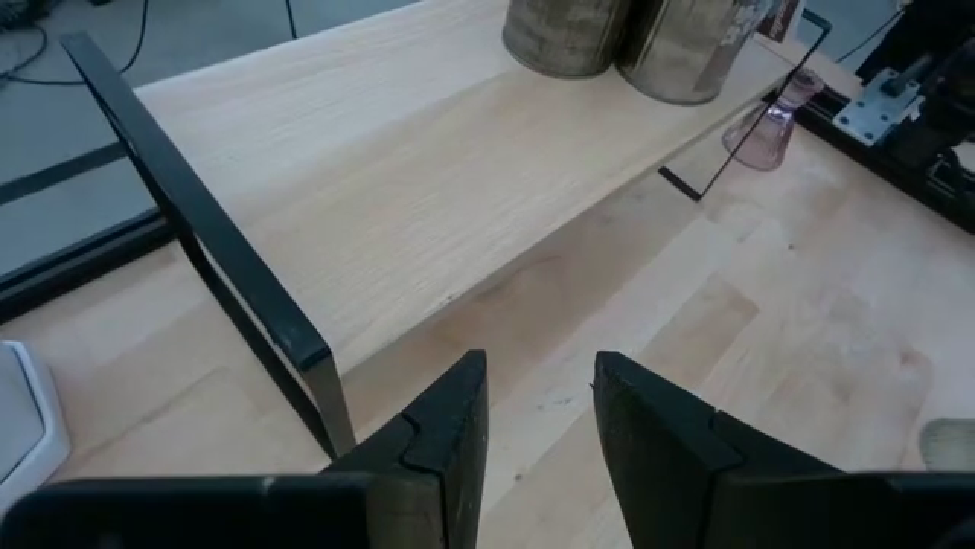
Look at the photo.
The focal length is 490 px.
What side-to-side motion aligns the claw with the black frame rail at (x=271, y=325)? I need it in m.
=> left 0.082 m
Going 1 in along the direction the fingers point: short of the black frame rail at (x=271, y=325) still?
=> yes
